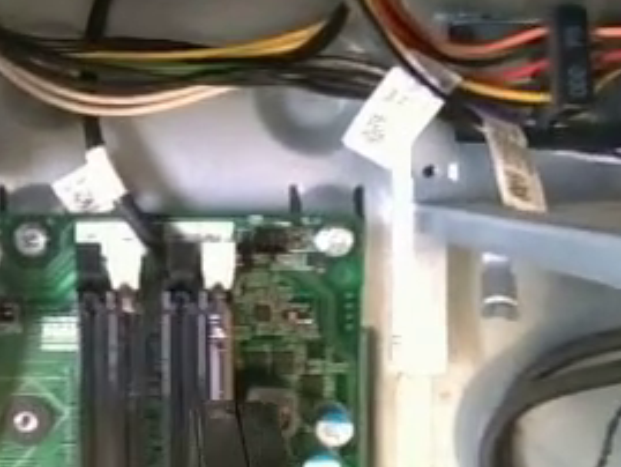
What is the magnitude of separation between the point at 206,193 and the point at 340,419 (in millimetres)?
62

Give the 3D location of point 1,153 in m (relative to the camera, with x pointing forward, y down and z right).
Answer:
(0.216, -0.020, -0.076)

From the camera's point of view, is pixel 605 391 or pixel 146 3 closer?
pixel 146 3

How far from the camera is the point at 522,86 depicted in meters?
0.202

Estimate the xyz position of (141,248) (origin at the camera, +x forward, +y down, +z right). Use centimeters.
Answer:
(20.3, 0.3, -3.8)

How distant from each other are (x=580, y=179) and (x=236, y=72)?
87mm

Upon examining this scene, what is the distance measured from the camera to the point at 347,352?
0.733 feet

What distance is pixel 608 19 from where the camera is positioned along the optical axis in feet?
0.683

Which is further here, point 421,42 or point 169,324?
point 169,324

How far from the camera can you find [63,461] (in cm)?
21.5

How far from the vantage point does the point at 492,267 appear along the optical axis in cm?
21.7

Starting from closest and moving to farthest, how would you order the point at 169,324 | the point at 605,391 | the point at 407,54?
the point at 407,54
the point at 169,324
the point at 605,391

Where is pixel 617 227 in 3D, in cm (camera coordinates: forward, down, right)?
(13.7, -0.1, 4.3)

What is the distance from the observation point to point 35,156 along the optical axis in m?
0.217

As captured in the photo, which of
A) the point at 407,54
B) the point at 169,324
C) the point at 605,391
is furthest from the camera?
the point at 605,391

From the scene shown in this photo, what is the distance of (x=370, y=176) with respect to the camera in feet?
0.756

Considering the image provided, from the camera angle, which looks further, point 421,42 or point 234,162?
point 234,162

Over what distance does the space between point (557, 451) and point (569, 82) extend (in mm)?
100

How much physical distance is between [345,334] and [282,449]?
0.246 feet

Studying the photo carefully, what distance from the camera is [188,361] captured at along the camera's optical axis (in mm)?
211

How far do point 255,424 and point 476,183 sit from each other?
0.095 m

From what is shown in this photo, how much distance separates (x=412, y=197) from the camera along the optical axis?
0.228m

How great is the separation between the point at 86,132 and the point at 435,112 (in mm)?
80
